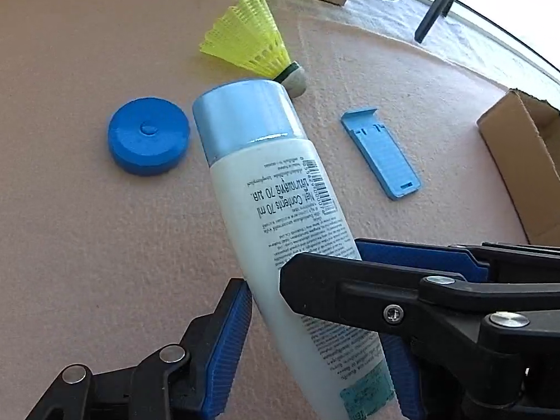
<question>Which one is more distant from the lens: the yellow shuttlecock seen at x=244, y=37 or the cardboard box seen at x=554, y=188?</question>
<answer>the cardboard box</answer>
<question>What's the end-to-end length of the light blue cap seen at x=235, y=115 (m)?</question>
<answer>0.039 meters</answer>
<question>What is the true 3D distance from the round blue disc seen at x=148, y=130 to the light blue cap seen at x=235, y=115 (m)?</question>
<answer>0.086 meters</answer>
